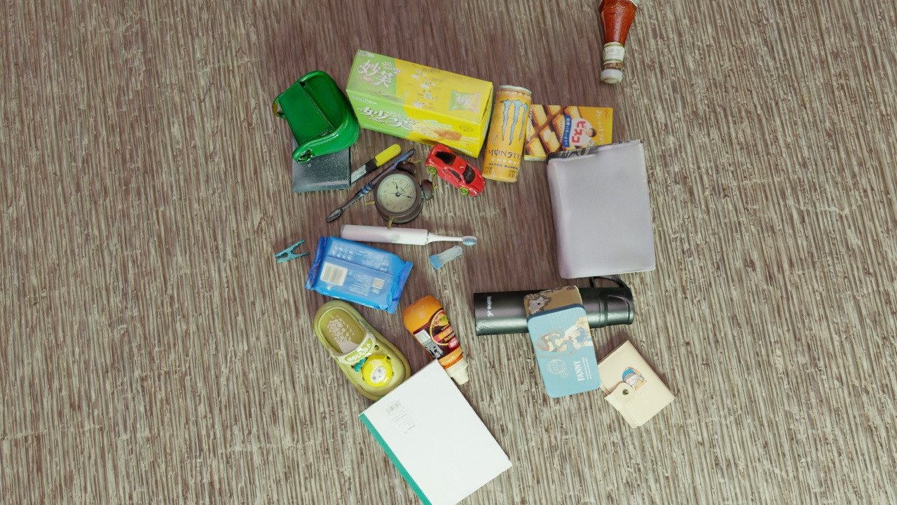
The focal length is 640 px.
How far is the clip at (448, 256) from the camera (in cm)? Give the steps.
Edges: (430, 263), (463, 250)
Actual span ≈ 5.6 cm
Apparent span = sqrt((463 - 430)^2 + (263 - 250)^2) = 35 px
Distance = focal length * actual span / apparent span = 640 * 5.6 / 35 = 102.4 cm
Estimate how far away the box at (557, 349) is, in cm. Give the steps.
Edges: (551, 289), (574, 394)
Actual span ≈ 16.1 cm
Apparent span = sqrt((574 - 551)^2 + (394 - 289)^2) = 107 px
Distance = focal length * actual span / apparent span = 640 * 16.1 / 107 = 96.3 cm
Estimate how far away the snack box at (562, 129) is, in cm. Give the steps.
Edges: (526, 132), (612, 134)
Actual span ≈ 14.0 cm
Apparent span = sqrt((612 - 526)^2 + (134 - 132)^2) = 86 px
Distance = focal length * actual span / apparent span = 640 * 14.0 / 86 = 104.2 cm
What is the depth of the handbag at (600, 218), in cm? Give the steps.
Edges: (593, 146), (609, 275)
Actual span ≈ 19.9 cm
Apparent span = sqrt((609 - 593)^2 + (275 - 146)^2) = 130 px
Distance = focal length * actual span / apparent span = 640 * 19.9 / 130 = 98.0 cm
